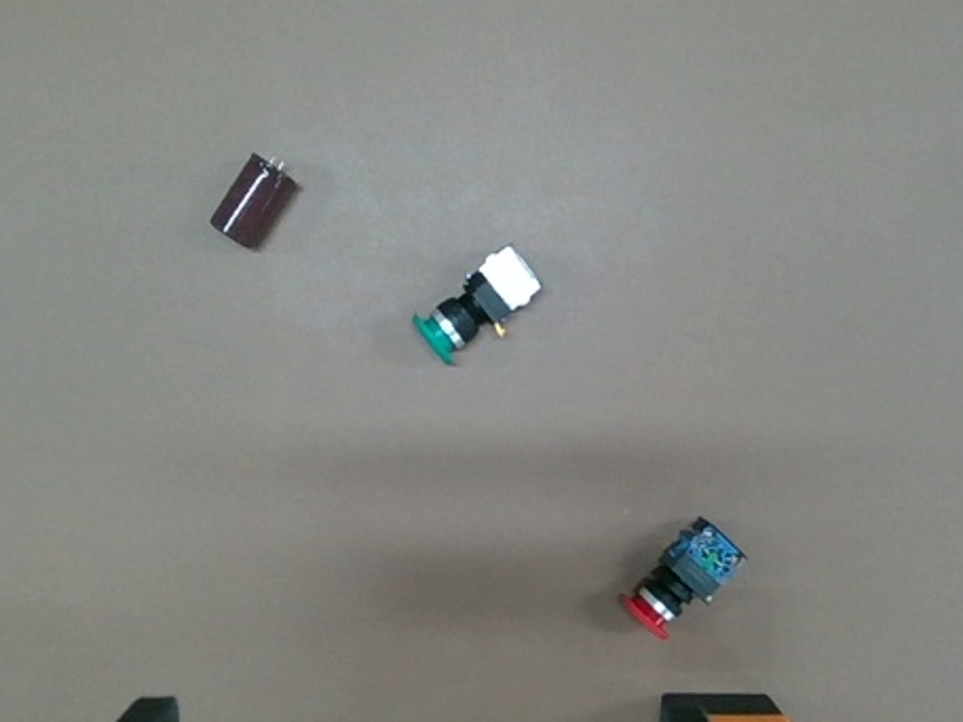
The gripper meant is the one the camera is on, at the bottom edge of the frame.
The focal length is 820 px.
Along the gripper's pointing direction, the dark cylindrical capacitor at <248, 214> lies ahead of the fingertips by 35.2 centimetres.
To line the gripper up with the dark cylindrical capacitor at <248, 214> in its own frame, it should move 12.7 centimetres to the left and 14.7 centimetres up.
